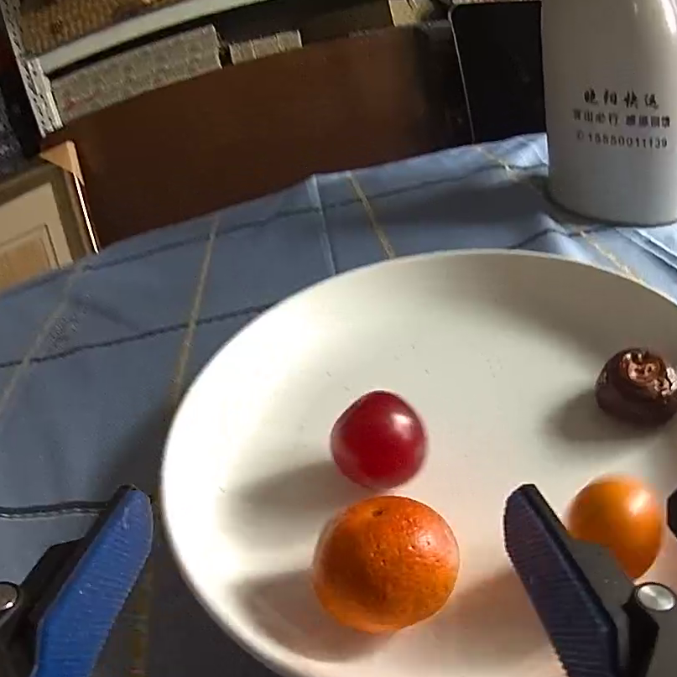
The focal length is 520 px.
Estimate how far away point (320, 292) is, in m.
0.29
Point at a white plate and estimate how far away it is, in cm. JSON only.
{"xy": [502, 301], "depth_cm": 28.6}
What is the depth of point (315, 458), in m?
0.23
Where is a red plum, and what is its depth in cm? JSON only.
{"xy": [378, 440], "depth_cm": 18.8}
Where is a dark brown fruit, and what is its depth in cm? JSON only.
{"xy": [638, 387], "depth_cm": 19.2}
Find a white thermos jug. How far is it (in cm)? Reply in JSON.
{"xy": [620, 58], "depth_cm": 29.5}
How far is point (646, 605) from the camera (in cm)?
6.5
